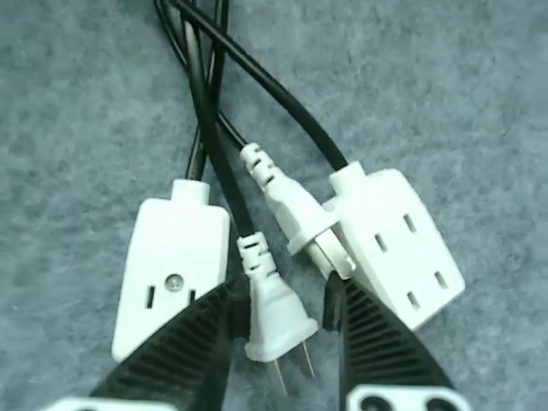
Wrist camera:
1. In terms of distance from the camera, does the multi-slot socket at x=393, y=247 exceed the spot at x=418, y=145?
nope
